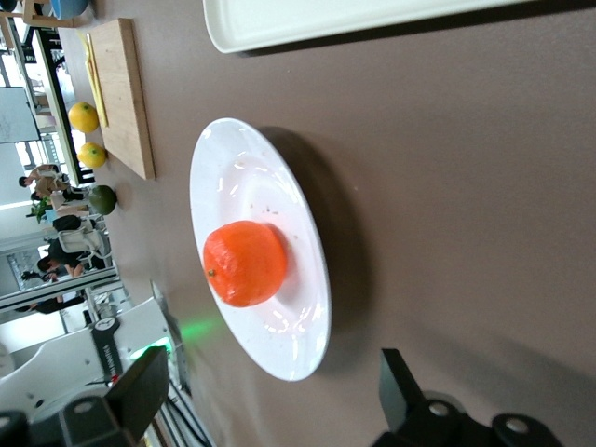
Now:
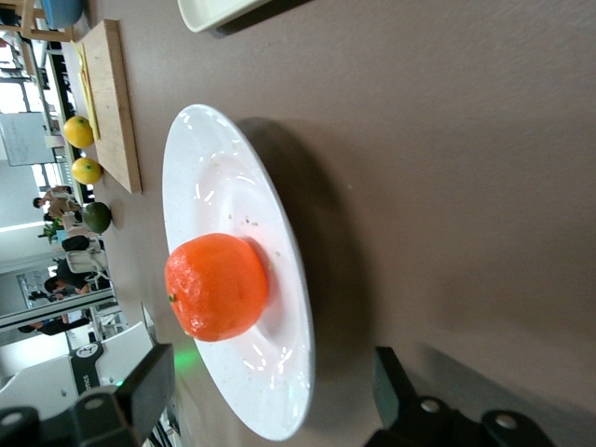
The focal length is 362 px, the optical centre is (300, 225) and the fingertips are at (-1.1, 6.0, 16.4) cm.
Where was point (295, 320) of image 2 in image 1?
[310, 290]
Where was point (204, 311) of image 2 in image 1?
[239, 283]
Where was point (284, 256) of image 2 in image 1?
[301, 239]
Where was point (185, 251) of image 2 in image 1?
[222, 236]
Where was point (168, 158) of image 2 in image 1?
[197, 156]
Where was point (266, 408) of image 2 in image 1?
[286, 358]
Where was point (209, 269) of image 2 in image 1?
[242, 250]
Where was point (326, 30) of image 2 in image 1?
[337, 68]
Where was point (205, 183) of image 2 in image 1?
[229, 178]
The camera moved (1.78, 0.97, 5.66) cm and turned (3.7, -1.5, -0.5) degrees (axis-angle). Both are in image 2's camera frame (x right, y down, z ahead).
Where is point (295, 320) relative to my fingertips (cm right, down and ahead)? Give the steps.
In image 1: (310, 290)
Lens distortion: small
Corrected for the turn = (310, 290) rotated by (-3.7, 1.5, 0.5) degrees = (319, 315)
Parallax in x = 319 - 295 = 24 px
Pixels from centre = 319 - 300 = 19 px
Depth = (focal length * move right - pixels from centre * move ahead) / parallax = (362 * 1.78 - 19 * 5.66) / 24 = (644.36 - 107.54) / 24 = 536.82 / 24 = 22.4 cm
Right of the camera = (x - centre x) * depth / focal length = (295 - 300) * 22.4 / 362 = -0.3 cm
Down from the camera = (y - centre y) * depth / focal length = (320 - 225) * 22.4 / 362 = 5.9 cm
Offset = (right, down, depth) - fingertips = (-0.3, 5.9, 22.4) - (-1.1, 6.0, 16.4) = (0.8, -0.1, 6.0) cm
Would the fingertips close on that exact spot? no
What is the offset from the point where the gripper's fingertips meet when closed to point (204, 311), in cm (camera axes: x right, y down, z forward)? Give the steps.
In image 1: (239, 283)
Lens distortion: small
Corrected for the turn = (239, 283) rotated by (-3.7, 1.5, 0.5) degrees = (247, 306)
Parallax in x = 247 - 204 = 43 px
Pixels from centre = 247 - 300 = -53 px
Depth = (focal length * move right - pixels from centre * move ahead) / parallax = (362 * 1.78 - (-53) * 5.66) / 43 = (644.36 - (-299.98)) / 43 = 944.34 / 43 = 22.0 cm
Right of the camera = (x - centre x) * depth / focal length = (204 - 300) * 22.0 / 362 = -5.8 cm
Down from the camera = (y - centre y) * depth / focal length = (311 - 225) * 22.0 / 362 = 5.2 cm
Offset = (right, down, depth) - fingertips = (-5.8, 5.2, 22.0) - (-1.1, 6.0, 16.4) = (-4.7, -0.8, 5.6) cm
Would the fingertips close on that exact spot? no
